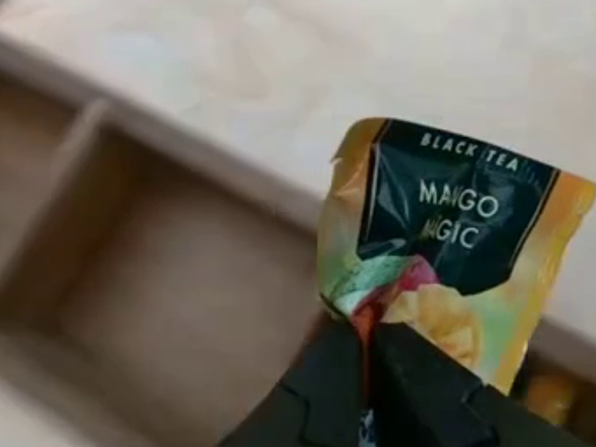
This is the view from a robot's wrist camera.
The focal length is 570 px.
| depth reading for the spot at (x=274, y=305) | 7in. |
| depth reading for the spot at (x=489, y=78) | 8in. |
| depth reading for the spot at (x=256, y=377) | 7in. |
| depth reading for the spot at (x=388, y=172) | 4in. |
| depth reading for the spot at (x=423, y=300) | 4in. |
